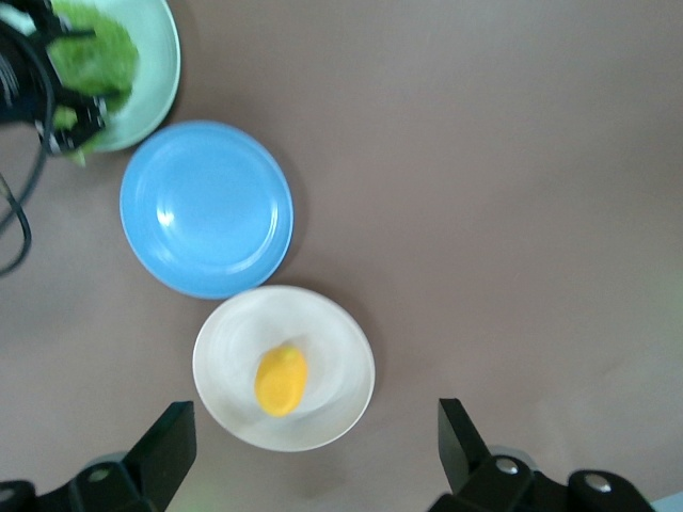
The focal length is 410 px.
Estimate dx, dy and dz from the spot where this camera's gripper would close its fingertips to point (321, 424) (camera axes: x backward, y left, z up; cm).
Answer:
(-36.5, 1.8, -15.4)

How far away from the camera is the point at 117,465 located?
0.358 ft

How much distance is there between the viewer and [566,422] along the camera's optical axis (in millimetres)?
538

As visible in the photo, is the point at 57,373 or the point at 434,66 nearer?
the point at 434,66

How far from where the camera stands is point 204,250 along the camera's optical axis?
495mm

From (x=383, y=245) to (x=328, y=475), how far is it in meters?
0.34

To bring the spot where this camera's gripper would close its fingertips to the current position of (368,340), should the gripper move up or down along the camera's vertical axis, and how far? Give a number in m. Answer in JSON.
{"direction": "down", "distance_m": 0.046}

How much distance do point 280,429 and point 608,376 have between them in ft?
1.39

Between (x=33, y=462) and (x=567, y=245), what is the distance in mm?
804

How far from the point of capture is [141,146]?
451 millimetres

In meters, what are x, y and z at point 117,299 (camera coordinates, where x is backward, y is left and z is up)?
(-0.529, 0.292, -0.054)

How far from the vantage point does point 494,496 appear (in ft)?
0.30

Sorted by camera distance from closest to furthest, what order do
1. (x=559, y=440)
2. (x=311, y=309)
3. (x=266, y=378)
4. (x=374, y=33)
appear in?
(x=374, y=33) < (x=266, y=378) < (x=311, y=309) < (x=559, y=440)

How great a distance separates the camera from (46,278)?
1.732ft

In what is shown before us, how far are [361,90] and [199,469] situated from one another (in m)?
0.56

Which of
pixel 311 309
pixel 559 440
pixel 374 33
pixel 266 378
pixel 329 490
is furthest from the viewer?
pixel 329 490

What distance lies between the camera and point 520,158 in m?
0.45

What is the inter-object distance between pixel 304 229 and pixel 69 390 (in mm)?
413

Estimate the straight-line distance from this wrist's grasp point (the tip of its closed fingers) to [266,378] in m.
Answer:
0.32

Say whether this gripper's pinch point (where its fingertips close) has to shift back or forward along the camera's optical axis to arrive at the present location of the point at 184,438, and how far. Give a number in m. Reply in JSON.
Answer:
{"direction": "back", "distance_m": 0.025}

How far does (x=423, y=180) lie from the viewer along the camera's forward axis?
0.47m

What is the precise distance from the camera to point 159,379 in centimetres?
55.8

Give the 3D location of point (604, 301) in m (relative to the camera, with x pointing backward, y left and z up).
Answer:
(-0.489, -0.311, -0.052)

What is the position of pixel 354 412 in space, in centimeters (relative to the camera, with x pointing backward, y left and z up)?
(-51.0, -1.3, -19.1)

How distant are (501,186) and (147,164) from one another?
39.8 cm

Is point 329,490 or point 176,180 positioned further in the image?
point 329,490
